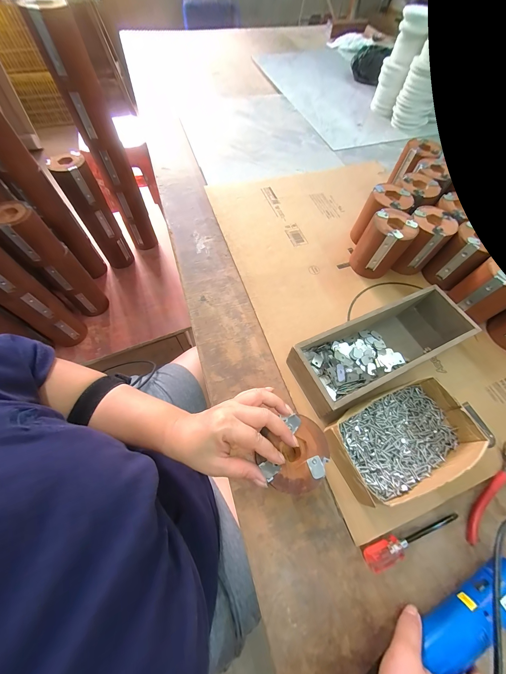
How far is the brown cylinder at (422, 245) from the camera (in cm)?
46.8
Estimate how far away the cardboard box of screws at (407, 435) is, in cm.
32.7
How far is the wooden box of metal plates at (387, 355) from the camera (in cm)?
38.2
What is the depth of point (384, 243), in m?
0.422
